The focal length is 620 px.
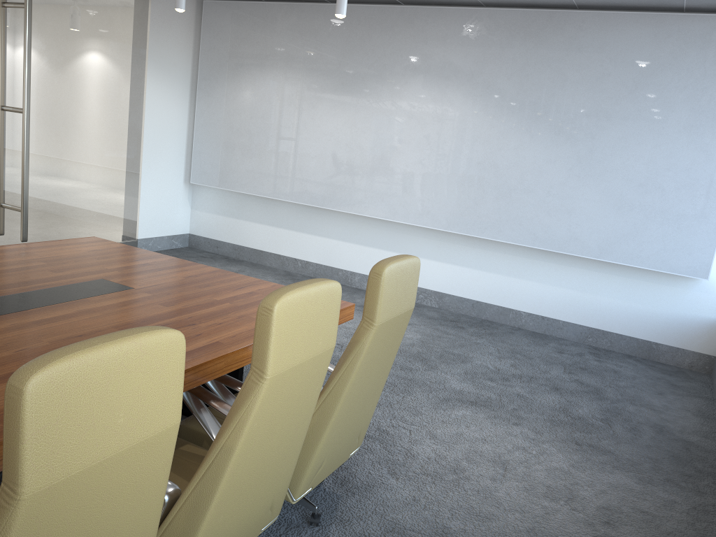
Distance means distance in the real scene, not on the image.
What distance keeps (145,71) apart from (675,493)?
24.2 ft

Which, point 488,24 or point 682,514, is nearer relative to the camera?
point 682,514

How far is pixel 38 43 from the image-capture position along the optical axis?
6.57m

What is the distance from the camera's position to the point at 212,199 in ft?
29.5

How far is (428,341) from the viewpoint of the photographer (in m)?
6.24

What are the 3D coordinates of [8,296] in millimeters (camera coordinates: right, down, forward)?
(-1770, 140, 3136)

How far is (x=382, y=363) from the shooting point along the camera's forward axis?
2.94 meters

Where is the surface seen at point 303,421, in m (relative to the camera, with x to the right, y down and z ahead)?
(-0.21, 0.58, 2.35)

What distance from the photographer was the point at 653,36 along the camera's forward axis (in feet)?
19.8

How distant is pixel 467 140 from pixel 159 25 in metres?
4.25

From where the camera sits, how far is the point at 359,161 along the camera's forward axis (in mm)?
7618

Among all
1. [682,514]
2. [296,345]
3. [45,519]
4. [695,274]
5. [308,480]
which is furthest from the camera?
[695,274]

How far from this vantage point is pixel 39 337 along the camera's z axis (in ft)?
8.70

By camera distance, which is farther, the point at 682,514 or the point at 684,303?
the point at 684,303

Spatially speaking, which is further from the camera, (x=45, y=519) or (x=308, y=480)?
(x=308, y=480)

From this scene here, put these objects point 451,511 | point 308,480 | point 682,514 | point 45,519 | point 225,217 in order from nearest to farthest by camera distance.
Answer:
point 45,519 → point 308,480 → point 451,511 → point 682,514 → point 225,217

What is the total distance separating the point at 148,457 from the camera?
4.93 ft

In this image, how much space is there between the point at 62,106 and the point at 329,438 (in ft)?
19.3

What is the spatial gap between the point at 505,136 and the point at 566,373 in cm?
264

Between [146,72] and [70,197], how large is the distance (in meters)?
1.91

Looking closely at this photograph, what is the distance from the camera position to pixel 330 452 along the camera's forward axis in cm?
286

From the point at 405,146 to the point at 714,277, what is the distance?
3561mm

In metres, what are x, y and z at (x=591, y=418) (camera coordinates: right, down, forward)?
(1.83, 1.17, 4.85)
